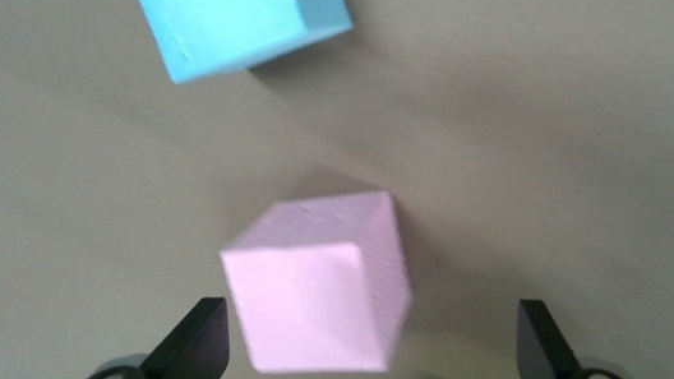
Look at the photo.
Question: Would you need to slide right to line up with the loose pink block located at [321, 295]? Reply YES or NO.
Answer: NO

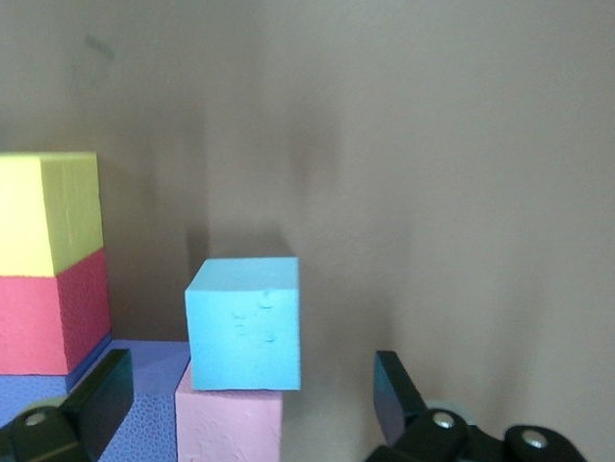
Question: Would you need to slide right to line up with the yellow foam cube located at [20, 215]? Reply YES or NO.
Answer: NO

